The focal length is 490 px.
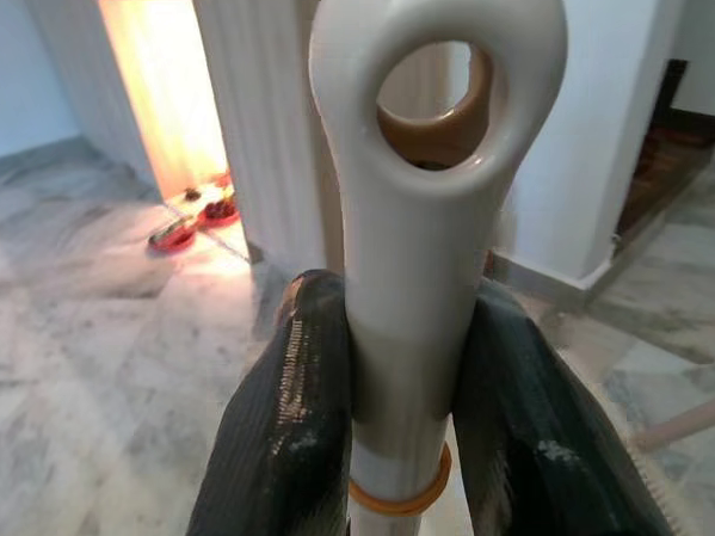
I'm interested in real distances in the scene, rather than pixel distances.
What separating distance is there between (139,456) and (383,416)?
1024mm

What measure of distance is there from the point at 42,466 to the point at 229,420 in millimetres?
1127

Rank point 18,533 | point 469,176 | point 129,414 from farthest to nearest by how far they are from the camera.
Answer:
point 129,414 > point 18,533 > point 469,176

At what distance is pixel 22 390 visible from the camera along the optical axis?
1109 millimetres

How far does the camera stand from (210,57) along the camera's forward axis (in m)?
1.11

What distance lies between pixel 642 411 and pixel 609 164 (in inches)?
19.68

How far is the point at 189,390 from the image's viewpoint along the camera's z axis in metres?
1.08

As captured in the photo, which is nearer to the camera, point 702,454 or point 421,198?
point 421,198

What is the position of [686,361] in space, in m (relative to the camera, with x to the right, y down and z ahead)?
(0.724, 0.204, 1.055)

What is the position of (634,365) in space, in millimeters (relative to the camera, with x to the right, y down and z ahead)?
(606, 214, 1053)

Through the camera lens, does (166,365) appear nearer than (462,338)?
No

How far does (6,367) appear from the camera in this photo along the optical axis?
117.8 cm

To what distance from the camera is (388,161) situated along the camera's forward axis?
0.06 meters

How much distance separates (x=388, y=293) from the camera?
0.225ft

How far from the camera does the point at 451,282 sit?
0.223 feet

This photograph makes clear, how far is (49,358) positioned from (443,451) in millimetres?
1350

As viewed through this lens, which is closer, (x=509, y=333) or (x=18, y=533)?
(x=509, y=333)

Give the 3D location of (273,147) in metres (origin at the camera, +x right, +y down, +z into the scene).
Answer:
(-0.185, -0.268, 1.085)

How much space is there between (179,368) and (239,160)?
1.731 ft

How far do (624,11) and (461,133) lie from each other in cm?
102.2

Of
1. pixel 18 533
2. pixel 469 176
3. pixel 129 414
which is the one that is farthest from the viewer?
pixel 129 414

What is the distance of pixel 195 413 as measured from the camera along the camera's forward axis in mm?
1023

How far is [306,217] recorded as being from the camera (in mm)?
1120
